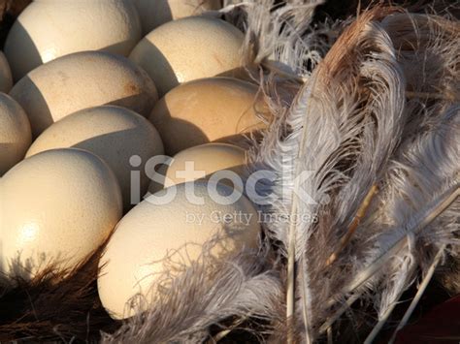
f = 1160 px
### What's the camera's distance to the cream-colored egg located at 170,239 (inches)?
35.9 in

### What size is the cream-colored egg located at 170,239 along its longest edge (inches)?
5.3 in

